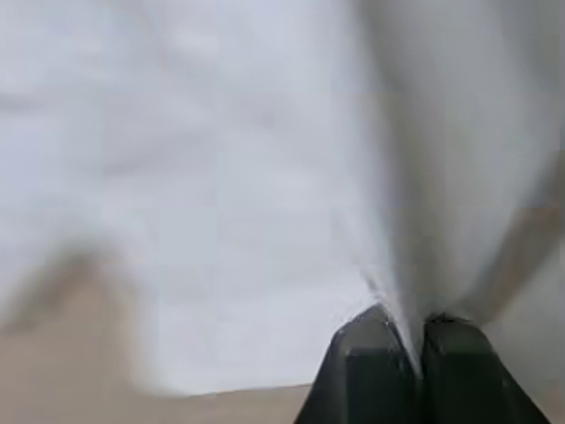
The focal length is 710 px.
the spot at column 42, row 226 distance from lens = 25cm
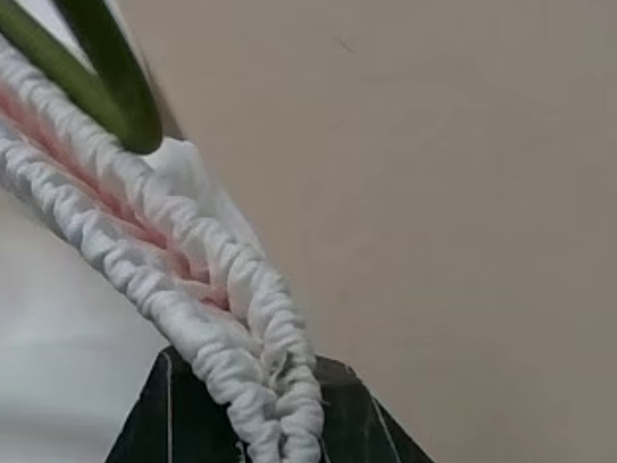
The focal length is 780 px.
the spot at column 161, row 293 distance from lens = 8cm
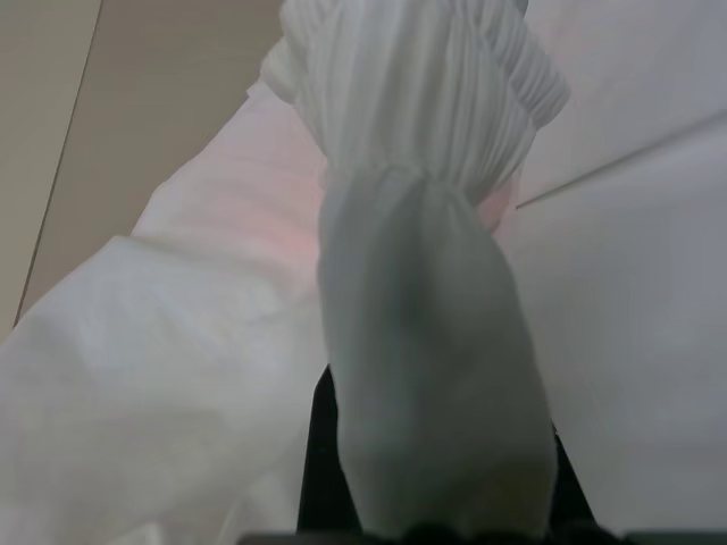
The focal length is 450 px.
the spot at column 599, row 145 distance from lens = 14cm
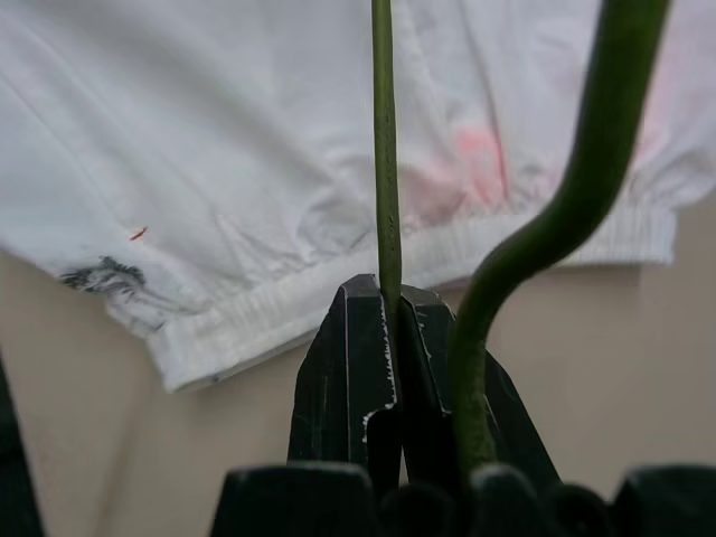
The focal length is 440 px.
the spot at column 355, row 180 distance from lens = 20cm
